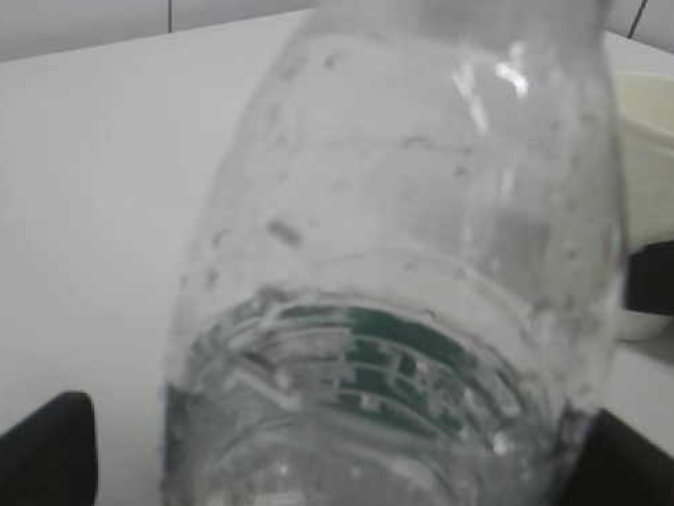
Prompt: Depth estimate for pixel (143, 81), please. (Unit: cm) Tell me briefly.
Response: Seen from the camera, pixel (143, 81) lies at a depth of 43.0 centimeters.

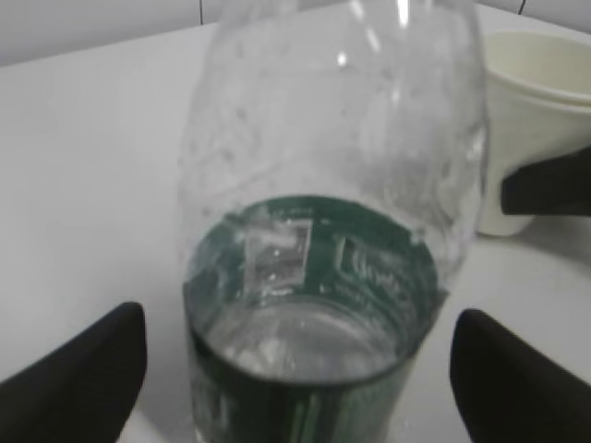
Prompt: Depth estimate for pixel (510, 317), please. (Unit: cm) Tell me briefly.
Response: Seen from the camera, pixel (510, 317) lies at a depth of 20.6 centimeters.

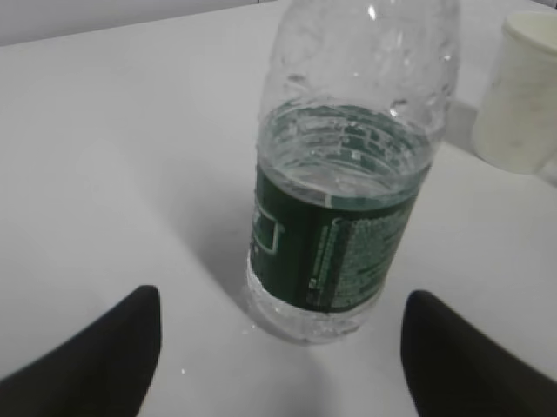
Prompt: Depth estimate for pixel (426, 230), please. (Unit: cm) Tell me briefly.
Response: Seen from the camera, pixel (426, 230) lies at a depth of 24.3 centimeters.

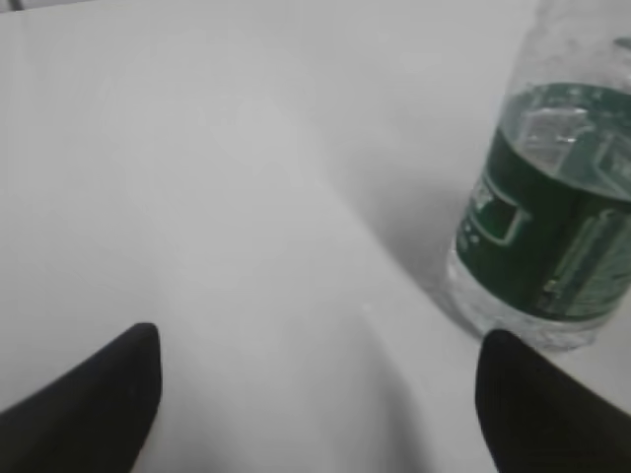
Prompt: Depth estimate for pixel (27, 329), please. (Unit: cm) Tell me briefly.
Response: Seen from the camera, pixel (27, 329) lies at a depth of 17.4 centimeters.

